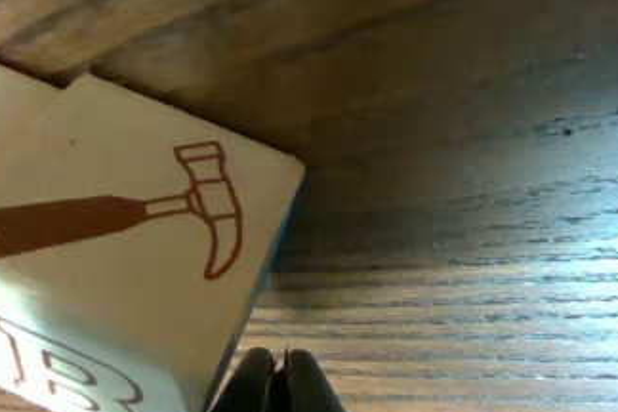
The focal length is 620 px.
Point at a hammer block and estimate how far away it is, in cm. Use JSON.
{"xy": [119, 227], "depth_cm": 6.7}
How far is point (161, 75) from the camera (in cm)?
7.5
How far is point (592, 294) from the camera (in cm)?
7.7
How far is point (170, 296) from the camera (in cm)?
6.3
